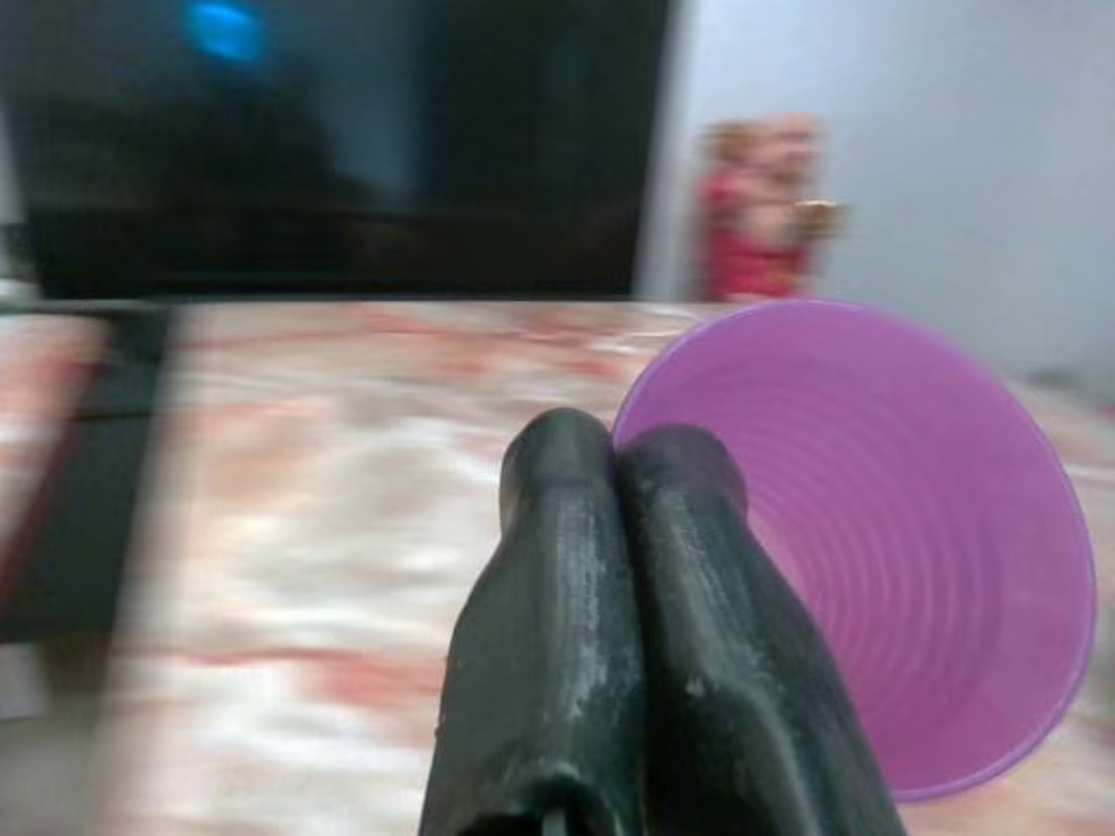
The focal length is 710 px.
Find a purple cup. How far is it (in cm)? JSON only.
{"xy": [915, 509], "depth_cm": 13.3}
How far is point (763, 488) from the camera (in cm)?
14.9
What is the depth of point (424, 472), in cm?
45.7
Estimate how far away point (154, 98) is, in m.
0.976
